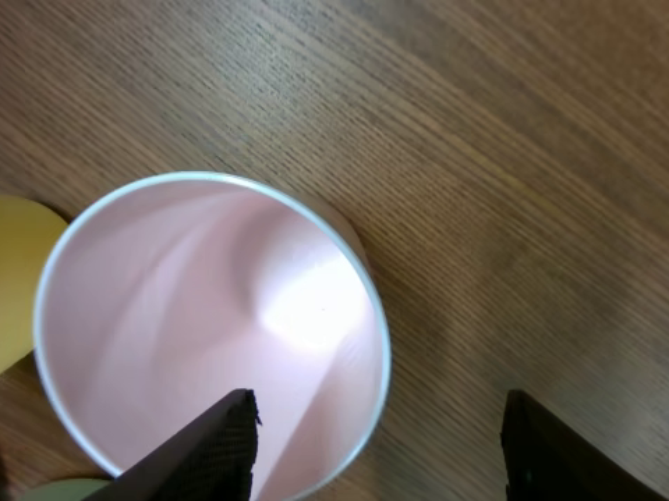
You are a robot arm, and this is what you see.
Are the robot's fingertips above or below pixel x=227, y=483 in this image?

above

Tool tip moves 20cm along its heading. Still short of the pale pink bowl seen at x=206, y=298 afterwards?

no

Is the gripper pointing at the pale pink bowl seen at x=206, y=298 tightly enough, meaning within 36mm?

no

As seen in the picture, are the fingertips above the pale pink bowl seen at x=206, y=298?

no

